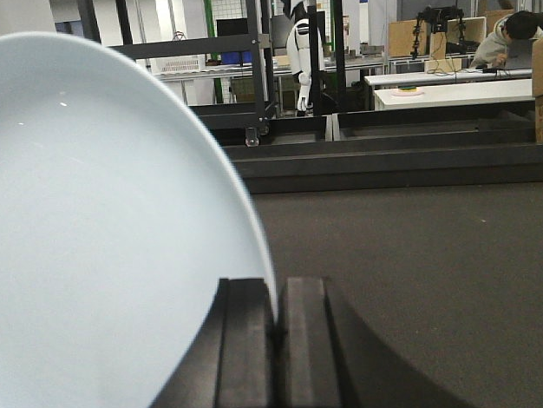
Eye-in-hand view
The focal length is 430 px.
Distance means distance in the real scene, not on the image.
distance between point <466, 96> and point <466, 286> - 1.741 metres
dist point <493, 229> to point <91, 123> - 0.724 metres
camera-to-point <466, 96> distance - 2.066 metres
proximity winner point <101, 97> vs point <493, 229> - Point <101, 97>
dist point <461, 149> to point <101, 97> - 0.882 metres
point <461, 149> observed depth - 0.901 metres
